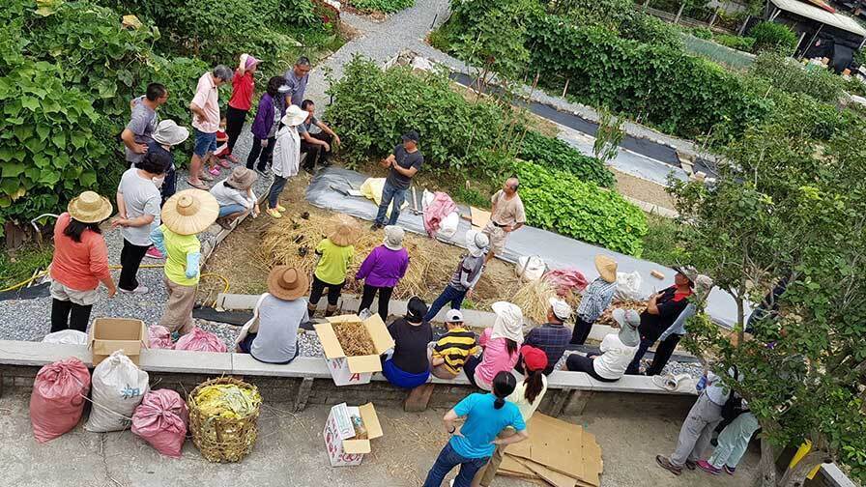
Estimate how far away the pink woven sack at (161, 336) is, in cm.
580.1
